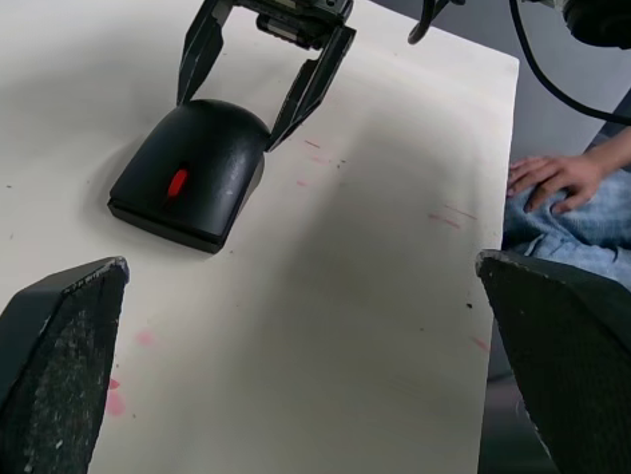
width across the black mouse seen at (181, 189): 2.4 in
